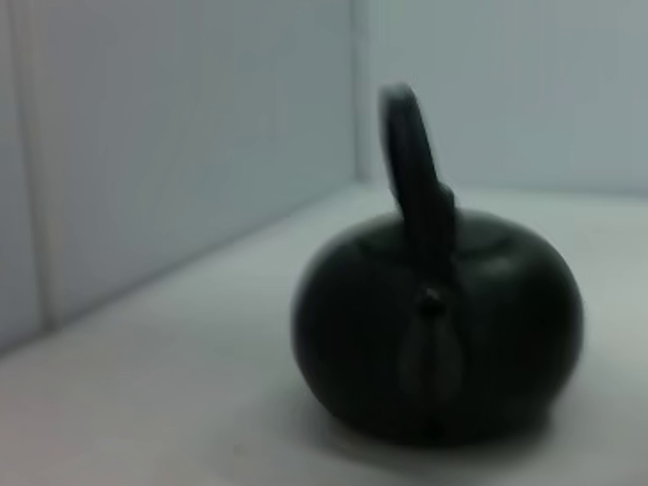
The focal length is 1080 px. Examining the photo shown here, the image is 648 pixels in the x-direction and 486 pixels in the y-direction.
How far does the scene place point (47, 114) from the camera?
0.631 metres

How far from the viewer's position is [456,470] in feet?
1.492

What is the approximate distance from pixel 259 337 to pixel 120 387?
0.296 feet

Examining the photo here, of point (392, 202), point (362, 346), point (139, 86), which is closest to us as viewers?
point (362, 346)

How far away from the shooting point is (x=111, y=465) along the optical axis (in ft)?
1.568

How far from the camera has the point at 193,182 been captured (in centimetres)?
77.1

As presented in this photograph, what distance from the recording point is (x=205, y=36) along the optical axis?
0.760m

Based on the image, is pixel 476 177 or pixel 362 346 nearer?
pixel 362 346

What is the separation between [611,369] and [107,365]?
0.263 metres

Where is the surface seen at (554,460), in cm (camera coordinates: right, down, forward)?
(9.7, 9.1, 46.0)

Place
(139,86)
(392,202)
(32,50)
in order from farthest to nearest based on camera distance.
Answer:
1. (392,202)
2. (139,86)
3. (32,50)

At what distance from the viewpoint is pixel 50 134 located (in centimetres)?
63.6

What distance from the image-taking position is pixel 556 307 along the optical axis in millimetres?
459

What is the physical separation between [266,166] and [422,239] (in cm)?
43.2

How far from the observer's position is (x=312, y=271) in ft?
1.561

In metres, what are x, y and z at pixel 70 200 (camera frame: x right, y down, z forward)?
(-0.154, -0.026, 0.660)

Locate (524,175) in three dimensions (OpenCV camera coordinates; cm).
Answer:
(17.4, -5.9, 93.7)

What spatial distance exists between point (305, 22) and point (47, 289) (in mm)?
345

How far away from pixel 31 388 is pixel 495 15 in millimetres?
521

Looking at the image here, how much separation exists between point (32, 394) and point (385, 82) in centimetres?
50.8

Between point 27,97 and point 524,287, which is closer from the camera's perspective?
point 524,287

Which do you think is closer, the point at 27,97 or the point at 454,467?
the point at 454,467

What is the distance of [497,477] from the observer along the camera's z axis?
448 millimetres
